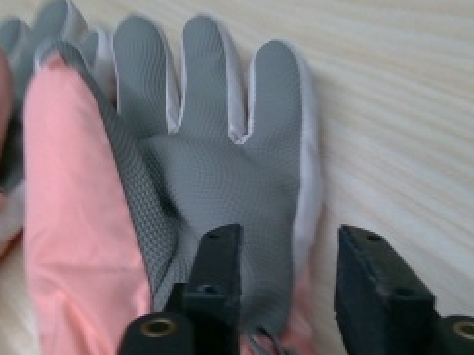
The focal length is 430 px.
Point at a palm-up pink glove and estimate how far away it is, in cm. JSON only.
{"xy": [160, 170], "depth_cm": 17.2}
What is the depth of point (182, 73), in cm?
20.1
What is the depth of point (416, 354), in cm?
7.3
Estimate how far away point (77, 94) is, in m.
0.153
